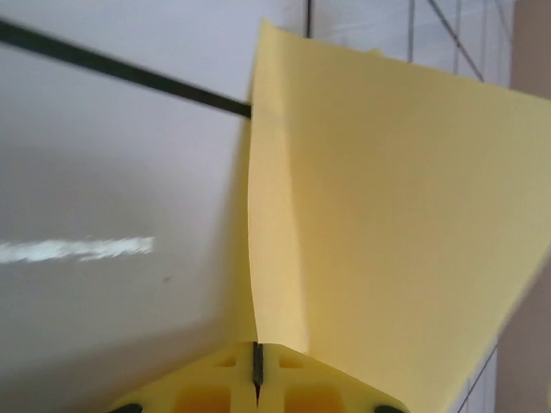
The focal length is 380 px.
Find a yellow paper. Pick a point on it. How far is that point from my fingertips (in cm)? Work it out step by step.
Where the fingertips would meet: at (258, 362), depth ≈ 9.4 cm
Yellow paper: at (403, 182), depth ≈ 10.9 cm
Ahead = object depth − fingertip depth = 10.9 − 9.4 = 1.5 cm
Right of the fingertips ≈ 4.2 cm
Down from the fingertips ≈ -4.7 cm
Straight-line distance = √(ahead² + right² + down²) = √(1.5² + 4.2² + (-4.7)²) = 6.5 cm
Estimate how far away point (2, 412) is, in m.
0.060
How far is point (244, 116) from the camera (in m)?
0.101
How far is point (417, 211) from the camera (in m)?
0.109
